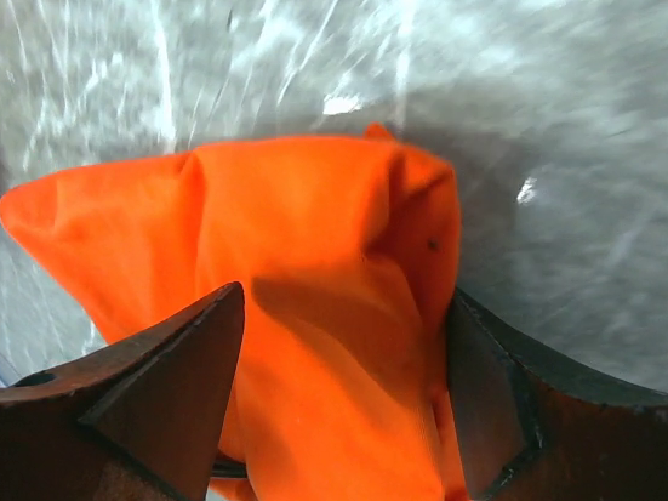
Would you say point (166,376) sits under 200 mm away from the camera? Answer yes or no. Yes
How much greater is the camera distance to point (275,85) than to point (654,21), in millimeters? ~68 mm
Along the viewing direction, how far away is point (216,405), in millimeters? ~124 mm
In this image, which is closer: point (577,308) or point (129,64)? Point (577,308)
So how far away from us is point (218,343) in this picture, in millimeters? ~125 mm
